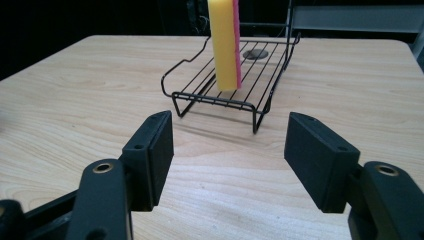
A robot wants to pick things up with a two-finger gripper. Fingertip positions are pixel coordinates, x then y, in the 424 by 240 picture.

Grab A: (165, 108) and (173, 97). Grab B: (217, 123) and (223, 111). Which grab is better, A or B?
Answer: B

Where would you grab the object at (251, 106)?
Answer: [[205, 123], [213, 107]]

